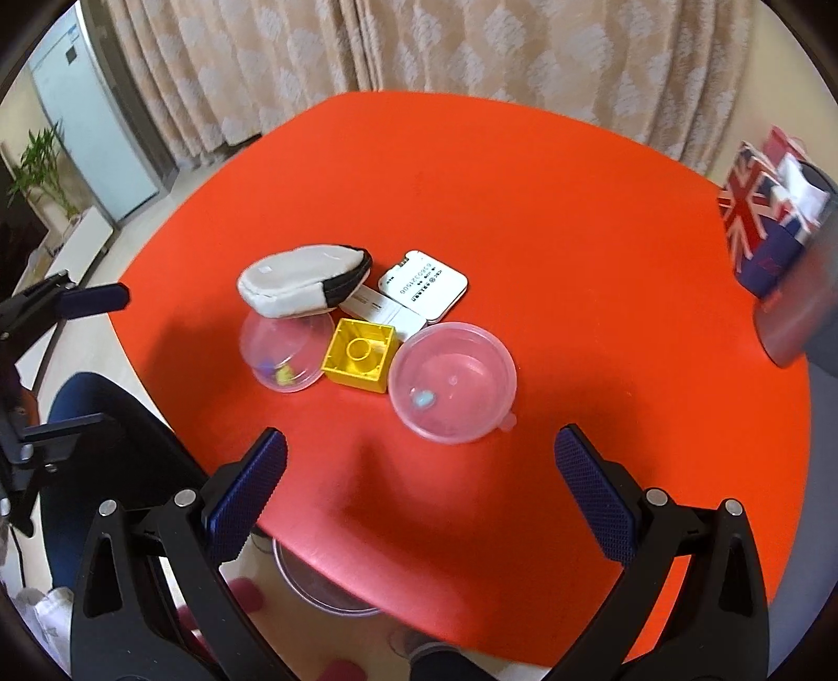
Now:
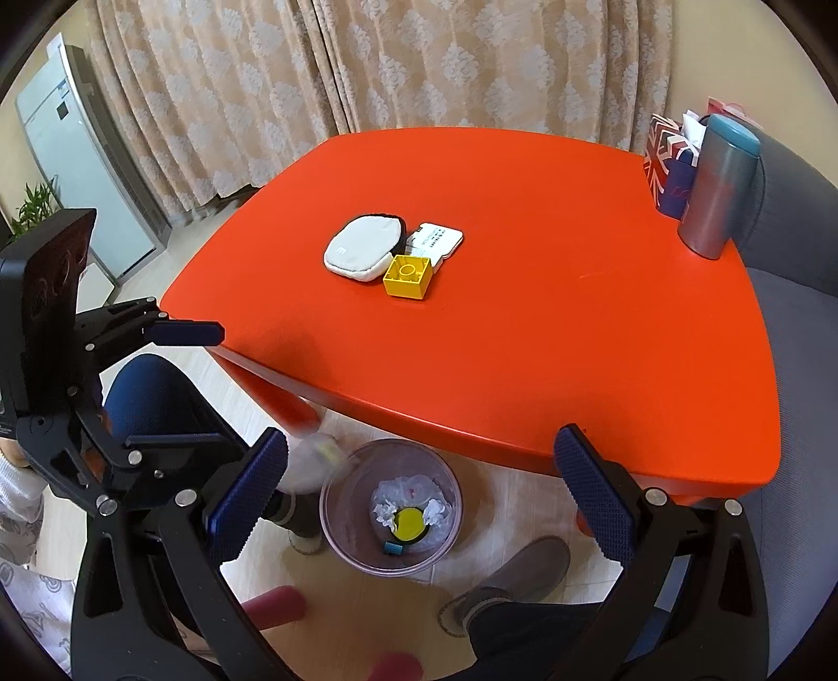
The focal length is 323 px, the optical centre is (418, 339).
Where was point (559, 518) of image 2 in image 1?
hidden
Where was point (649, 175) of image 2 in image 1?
[728, 219]
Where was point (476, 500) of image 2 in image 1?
hidden
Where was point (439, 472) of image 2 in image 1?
hidden
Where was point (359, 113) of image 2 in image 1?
[383, 68]
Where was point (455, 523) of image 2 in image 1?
hidden
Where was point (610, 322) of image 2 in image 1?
[648, 480]
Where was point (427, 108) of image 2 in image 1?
[462, 71]
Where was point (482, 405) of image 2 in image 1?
[432, 589]
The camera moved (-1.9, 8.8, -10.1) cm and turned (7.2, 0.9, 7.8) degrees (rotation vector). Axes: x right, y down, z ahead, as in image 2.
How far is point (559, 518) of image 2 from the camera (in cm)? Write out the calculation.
Match in image 1: hidden, so can't triangulate
Depth: about 52.1 cm
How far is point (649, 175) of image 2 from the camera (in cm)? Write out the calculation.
Match in image 1: (728, 219)
Lens distortion: too large to triangulate
Depth: about 32.8 cm
